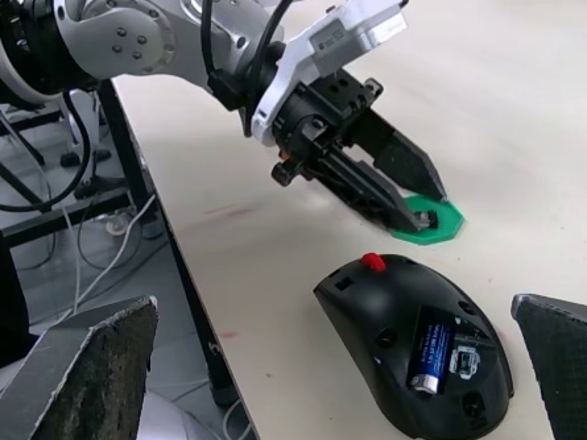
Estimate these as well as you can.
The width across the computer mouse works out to 0.06 m.
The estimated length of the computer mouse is 0.10 m.
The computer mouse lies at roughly 0.21 m from the camera.
